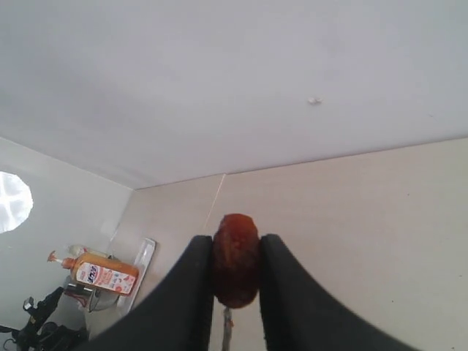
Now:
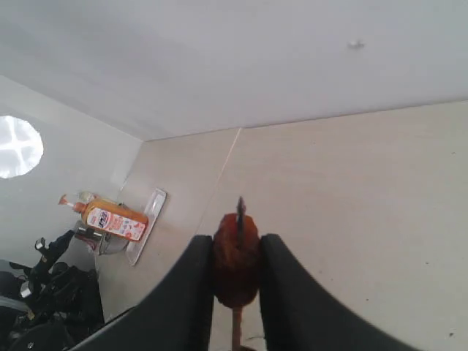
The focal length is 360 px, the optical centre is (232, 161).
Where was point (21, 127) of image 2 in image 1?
[10, 181]
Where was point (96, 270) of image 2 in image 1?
[87, 328]
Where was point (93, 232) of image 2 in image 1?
[84, 287]
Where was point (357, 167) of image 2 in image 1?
[330, 210]
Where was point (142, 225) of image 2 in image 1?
[133, 277]
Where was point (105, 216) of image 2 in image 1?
[95, 270]
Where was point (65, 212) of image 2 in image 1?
[54, 269]
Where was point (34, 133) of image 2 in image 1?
[24, 187]
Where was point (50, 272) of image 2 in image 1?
[38, 333]
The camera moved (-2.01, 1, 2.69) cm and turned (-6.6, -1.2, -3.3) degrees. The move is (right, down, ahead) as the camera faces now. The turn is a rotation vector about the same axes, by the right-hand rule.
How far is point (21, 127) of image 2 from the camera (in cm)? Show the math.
In image 1: (10, 181)
Lens distortion: small
Without the rotation = (10, 181) rotated by (6.6, 1.2, 3.3) degrees = (20, 127)
Shift in x = 20 - 21 = -1 px, too small to triangulate
Depth by eye ≈ 185.5 cm
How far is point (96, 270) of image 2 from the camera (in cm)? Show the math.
In image 1: (87, 328)
Lens distortion: small
Without the rotation = (87, 328) rotated by (6.6, 1.2, 3.3) degrees = (94, 271)
Shift in x = 94 - 96 = -2 px, too small to triangulate
Depth by eye ≈ 167.0 cm
